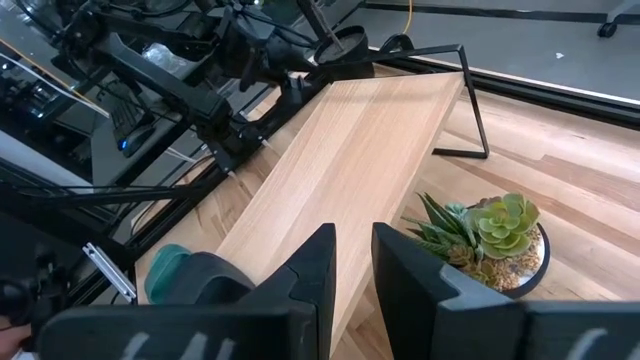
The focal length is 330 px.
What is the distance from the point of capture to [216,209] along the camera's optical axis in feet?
2.373

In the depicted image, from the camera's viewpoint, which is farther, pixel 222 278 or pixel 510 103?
pixel 510 103

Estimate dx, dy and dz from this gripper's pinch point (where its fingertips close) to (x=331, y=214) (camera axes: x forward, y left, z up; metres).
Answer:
(0.224, 0.005, -0.015)

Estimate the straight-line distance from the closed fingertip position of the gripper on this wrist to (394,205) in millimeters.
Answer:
199

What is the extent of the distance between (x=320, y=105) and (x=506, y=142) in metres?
0.270

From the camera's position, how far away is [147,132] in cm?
106.2

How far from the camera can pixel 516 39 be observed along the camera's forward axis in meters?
1.922

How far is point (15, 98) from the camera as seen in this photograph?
2.907m

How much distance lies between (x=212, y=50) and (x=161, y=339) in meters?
0.599

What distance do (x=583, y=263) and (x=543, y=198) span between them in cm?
8.6

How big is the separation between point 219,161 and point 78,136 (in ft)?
11.150

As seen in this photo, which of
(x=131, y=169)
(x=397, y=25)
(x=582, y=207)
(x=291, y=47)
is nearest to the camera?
(x=582, y=207)

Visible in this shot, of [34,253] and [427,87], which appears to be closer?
[427,87]

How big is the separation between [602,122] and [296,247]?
41.0cm

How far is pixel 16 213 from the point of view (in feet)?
1.941

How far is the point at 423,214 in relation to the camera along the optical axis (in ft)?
1.484

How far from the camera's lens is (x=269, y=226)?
0.371 m

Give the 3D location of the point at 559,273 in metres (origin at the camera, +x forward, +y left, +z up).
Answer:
(0.332, -0.241, -0.095)

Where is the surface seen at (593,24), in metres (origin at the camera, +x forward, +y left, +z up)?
(1.689, -1.403, 0.826)

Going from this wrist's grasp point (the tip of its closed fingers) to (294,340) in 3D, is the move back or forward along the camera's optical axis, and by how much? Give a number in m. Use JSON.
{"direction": "back", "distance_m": 0.072}

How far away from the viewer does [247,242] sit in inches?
14.67

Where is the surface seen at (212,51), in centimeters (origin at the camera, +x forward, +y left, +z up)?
(55.5, 19.6, 22.4)

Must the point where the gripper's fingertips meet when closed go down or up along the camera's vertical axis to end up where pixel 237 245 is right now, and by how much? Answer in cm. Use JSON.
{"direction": "down", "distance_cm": 5.6}

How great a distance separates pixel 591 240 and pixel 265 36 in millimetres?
522

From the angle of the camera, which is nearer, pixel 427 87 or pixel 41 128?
pixel 427 87

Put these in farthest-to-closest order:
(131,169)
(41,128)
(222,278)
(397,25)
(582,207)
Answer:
(41,128)
(397,25)
(131,169)
(582,207)
(222,278)

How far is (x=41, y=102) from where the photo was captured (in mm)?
3017
